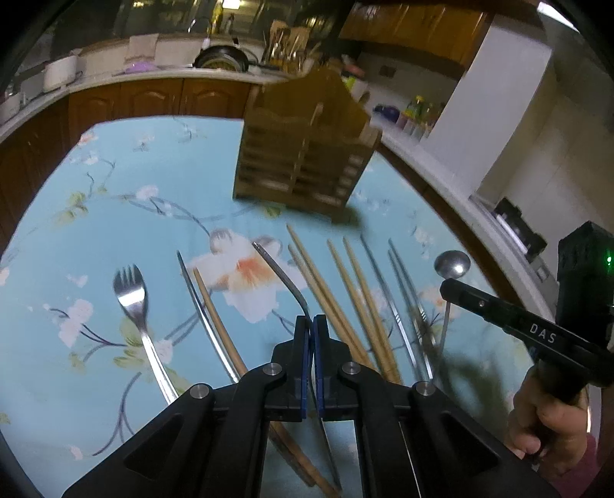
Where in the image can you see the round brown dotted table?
Not in view.

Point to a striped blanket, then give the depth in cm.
Not in frame.

What is the distance between the camera and the point at 226,138? Report lengths in cm.
38.7 centimeters.

Which of the wooden slatted utensil holder at 303,161 and the point at 188,162 is at the greater distance from the camera?
The point at 188,162.

What is the distance between the camera and the point at 225,330? Report lengths in cm.
17.2 centimeters.

